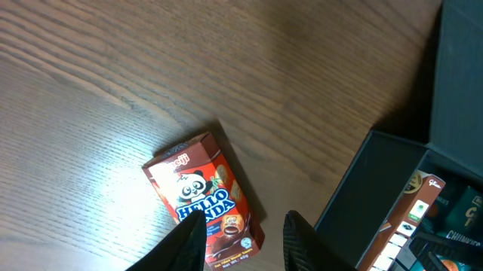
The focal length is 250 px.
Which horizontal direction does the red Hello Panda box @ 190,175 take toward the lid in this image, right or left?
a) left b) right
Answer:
b
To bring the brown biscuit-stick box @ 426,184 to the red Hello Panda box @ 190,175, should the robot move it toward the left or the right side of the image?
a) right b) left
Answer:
b
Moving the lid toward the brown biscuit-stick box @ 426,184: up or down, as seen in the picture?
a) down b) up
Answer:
a
